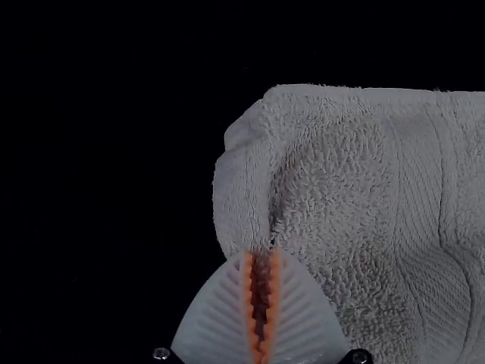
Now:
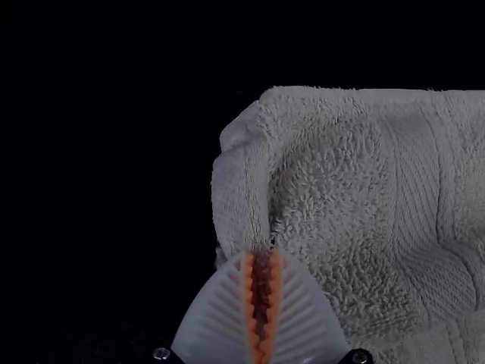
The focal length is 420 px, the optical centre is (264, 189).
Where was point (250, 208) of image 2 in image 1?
moved
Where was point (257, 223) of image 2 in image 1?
moved
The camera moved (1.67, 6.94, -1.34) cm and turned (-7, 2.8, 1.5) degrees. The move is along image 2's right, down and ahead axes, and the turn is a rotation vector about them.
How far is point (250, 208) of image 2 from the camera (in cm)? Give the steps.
Match in image 1: it moved, so can't triangulate
Depth by eye ≈ 13.6 cm
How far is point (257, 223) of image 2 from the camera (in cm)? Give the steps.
Match in image 1: it moved, so can't triangulate
Depth by eye ≈ 13.6 cm
